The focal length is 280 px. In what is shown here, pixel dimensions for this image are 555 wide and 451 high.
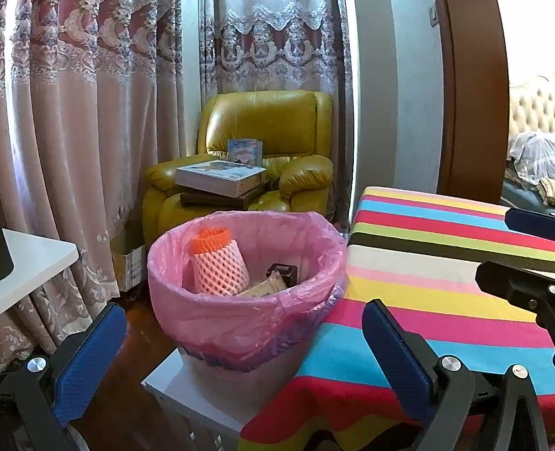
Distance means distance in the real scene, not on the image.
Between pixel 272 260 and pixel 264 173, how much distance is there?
99.4cm

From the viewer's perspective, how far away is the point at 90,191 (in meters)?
0.953

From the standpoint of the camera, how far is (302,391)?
203 mm

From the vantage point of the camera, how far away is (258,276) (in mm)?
442

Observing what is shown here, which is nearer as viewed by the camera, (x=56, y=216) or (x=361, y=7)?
(x=56, y=216)

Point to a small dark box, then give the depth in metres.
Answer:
(282, 272), 0.418 metres

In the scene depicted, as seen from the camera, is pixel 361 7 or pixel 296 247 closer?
pixel 296 247

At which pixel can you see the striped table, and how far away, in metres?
(448,289), 0.298 metres

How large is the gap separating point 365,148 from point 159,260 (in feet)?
5.254

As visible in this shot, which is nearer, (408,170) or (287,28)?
(408,170)

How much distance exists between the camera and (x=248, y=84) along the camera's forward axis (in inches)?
72.64

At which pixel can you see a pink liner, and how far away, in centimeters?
[243, 324], 23.5 centimeters

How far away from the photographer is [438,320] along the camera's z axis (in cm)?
25.3

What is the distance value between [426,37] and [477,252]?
0.974m

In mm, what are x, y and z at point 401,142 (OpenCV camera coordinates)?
(732, -475, 1489)

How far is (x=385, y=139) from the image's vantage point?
5.253ft

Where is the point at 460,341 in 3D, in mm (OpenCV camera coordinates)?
(186, 113, 220)

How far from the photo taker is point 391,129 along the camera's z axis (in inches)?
61.66

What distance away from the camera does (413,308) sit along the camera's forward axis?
10.79 inches

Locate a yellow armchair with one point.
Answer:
(266, 152)

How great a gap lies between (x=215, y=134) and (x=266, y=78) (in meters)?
0.581
